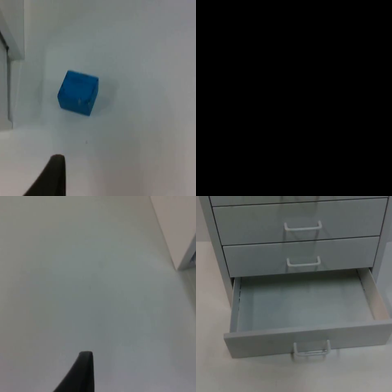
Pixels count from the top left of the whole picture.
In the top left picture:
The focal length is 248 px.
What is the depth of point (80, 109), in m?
0.385
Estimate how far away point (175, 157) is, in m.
0.361
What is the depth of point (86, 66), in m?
0.445
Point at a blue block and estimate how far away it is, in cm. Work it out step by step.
Location: (78, 92)
Edge pixels: (72, 111), (83, 73)
Size in pixels = sqrt((83 - 72)**2 + (111 - 73)**2) = 40 px
Real size ~ 6.3 cm
Distance from the camera = focal length * real size / size in pixels = 248 * 6.3 / 40 = 39.1 cm
